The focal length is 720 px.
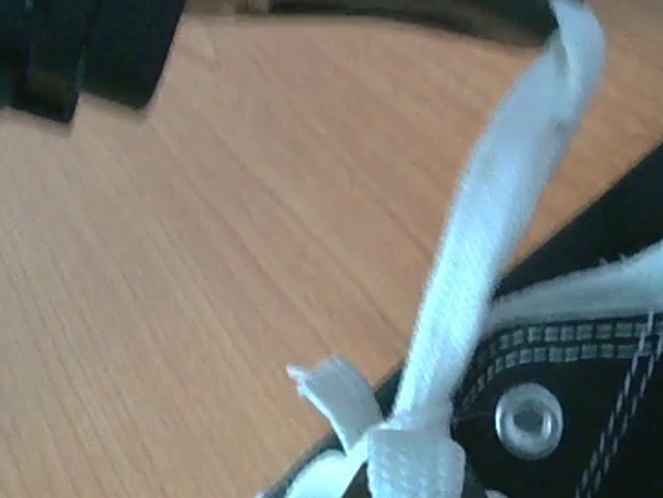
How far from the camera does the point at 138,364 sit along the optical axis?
237mm

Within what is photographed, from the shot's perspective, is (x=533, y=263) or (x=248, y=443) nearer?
(x=533, y=263)

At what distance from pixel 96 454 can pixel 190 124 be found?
11.5cm

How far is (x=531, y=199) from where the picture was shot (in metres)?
0.110

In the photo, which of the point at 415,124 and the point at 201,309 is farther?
the point at 201,309

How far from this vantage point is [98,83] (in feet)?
0.279

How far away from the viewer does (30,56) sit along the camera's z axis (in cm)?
8.2

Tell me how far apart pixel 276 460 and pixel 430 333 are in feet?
0.324

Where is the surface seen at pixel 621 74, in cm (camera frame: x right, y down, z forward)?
(6.7, -4.1, 16.1)

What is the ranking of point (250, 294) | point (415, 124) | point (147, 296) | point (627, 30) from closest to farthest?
point (627, 30), point (415, 124), point (250, 294), point (147, 296)

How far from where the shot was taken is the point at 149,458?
0.726 feet

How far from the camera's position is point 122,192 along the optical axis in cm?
27.3

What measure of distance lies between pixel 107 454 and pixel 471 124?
0.499 ft

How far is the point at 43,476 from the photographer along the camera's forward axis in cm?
25.1

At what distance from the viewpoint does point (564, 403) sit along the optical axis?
0.349ft

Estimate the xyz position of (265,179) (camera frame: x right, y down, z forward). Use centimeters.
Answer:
(-2.0, -2.2, 22.6)

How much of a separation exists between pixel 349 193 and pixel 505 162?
96 mm

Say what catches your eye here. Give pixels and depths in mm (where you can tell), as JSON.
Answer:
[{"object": "top eyelets", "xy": [529, 425], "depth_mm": 107}, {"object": "lace", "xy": [415, 497]}]
